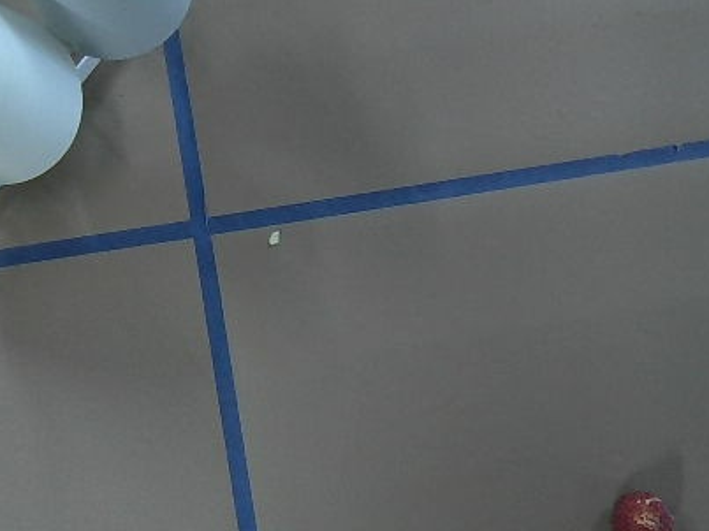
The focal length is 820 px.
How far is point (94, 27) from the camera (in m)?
0.34
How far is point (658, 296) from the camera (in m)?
0.45
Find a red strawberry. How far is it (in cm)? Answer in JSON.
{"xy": [639, 521], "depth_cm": 41.4}
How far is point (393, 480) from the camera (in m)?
0.44
